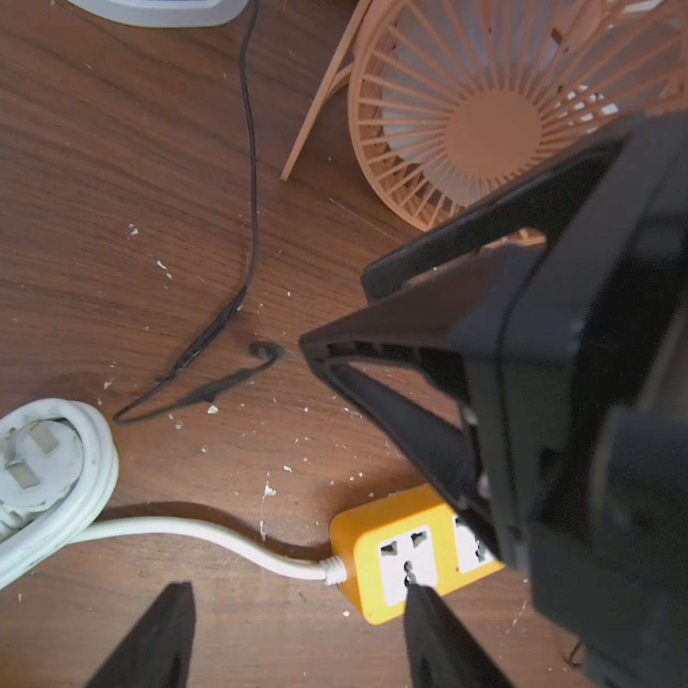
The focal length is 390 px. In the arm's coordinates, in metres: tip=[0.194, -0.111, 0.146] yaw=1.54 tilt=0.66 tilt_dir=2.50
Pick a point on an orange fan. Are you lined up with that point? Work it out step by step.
Orange fan: at (481, 82)
Going straight down, the gripper lands at: (202, 474)
Offset right in the image ≈ 0.089 m
Offset up in the image ≈ 0.157 m
Image right, in the arm's axes = (cos(yaw), sin(yaw)) = (cos(1.54), sin(1.54)) = (0.031, 1.000)
Image up, in the arm's axes = (-sin(yaw), cos(yaw)) = (-1.000, 0.031)
Move = offset right × image right + offset up × image up = 0.089 × (0.031, 1.000) + 0.157 × (-1.000, 0.031) = (-0.154, 0.094) m
Goal = tip + move = (0.194, -0.111) + (-0.154, 0.094) = (0.040, -0.017) m
Distance to move = √((-0.154)² + 0.094²) = 0.180 m
Lined up (within 0.02 m)? 0.180 ≥ 0.02, so no
